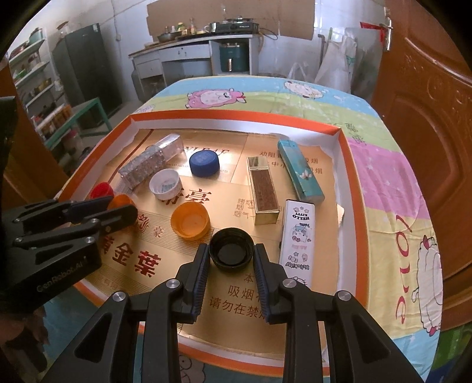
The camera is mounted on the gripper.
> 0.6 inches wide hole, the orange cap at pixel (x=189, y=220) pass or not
no
